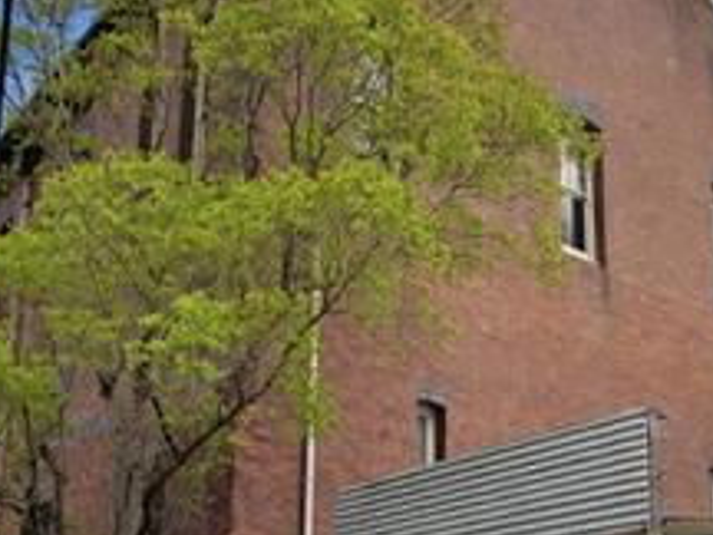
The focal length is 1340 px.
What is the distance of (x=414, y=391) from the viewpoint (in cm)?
1510

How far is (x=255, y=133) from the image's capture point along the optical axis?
13.0m

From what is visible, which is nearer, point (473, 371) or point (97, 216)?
point (97, 216)

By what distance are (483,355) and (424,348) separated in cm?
101

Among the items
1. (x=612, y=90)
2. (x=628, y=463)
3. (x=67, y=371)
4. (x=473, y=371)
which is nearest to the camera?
(x=628, y=463)

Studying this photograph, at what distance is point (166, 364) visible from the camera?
10.5 metres

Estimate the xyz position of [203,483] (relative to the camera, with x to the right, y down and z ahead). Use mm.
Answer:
(-1392, 2019, 12901)

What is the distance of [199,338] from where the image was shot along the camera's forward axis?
9.48m

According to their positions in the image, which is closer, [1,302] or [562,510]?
[562,510]

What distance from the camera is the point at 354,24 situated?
35.1 feet

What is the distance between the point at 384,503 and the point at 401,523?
0.35m

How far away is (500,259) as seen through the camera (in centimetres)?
1506

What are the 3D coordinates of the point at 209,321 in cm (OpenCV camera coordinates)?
(-98, 38, 952)

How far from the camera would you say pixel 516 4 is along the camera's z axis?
17843 millimetres

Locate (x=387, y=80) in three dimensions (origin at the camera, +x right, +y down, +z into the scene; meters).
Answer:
(0.28, -1.54, 11.30)

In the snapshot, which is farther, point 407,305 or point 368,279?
point 407,305

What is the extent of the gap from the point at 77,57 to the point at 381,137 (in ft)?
11.9

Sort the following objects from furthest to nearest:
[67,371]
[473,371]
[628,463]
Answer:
[473,371]
[67,371]
[628,463]

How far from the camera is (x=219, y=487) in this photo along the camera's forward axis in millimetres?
13935

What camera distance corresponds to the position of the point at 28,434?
36.5 feet

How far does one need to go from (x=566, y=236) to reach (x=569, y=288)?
0.87m

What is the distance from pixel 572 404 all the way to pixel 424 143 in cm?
654

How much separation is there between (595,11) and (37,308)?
10.3m
